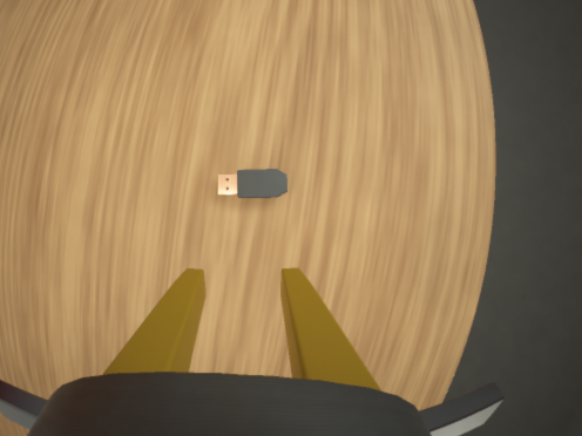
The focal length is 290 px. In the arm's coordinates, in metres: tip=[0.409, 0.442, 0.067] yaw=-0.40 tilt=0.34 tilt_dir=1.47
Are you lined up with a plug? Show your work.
Plug: at (254, 183)
Spot straight below the gripper: (259, 254)
Gap right in the picture ≈ -0.001 m
Gap up in the picture ≈ 0.043 m
Picture right, in the arm's axes = (cos(yaw), sin(yaw)) = (cos(-0.40), sin(-0.40)) = (0.921, -0.389)
Picture up, in the arm's axes = (-sin(yaw), cos(yaw)) = (0.389, 0.921)
Move = gap right · picture right + gap up · picture up = -0.001 · (0.921, -0.389) + 0.043 · (0.389, 0.921) = (0.016, 0.040) m
Goal = tip + move = (0.409, 0.442) + (0.016, 0.040) = (0.425, 0.482) m
Length of the move = √(0.016² + 0.040²) = 0.043 m
Lined up (within 0.02 m)? 0.043 ≥ 0.02, so no
